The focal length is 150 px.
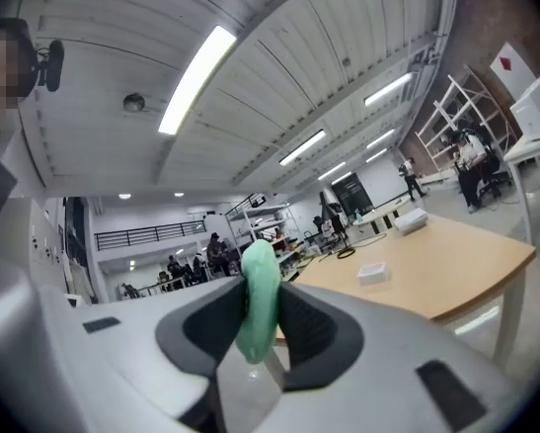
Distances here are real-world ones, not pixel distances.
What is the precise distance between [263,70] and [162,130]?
1474 mm

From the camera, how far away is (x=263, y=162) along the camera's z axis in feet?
11.086

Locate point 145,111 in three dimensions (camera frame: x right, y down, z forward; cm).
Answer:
(-152.0, -126.1, 121.1)

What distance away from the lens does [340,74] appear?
177.4 centimetres

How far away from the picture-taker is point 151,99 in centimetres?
112.3

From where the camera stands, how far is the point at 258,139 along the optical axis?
9.246ft

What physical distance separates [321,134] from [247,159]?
1.774 meters

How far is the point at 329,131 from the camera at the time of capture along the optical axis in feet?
11.620

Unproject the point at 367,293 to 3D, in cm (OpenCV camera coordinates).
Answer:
(38.6, 30.8, 50.7)

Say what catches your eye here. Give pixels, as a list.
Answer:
- soap [260, 289]

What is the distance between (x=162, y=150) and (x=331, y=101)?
3.188 m

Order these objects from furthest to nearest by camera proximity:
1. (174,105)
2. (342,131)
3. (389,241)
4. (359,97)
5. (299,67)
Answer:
(342,131), (359,97), (299,67), (174,105), (389,241)

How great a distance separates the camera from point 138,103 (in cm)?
81.8

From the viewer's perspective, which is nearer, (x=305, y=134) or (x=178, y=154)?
(x=178, y=154)

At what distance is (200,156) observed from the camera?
8.427 ft

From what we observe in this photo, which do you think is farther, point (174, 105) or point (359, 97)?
point (359, 97)

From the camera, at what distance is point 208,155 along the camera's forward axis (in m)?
2.646

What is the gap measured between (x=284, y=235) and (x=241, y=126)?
2874mm
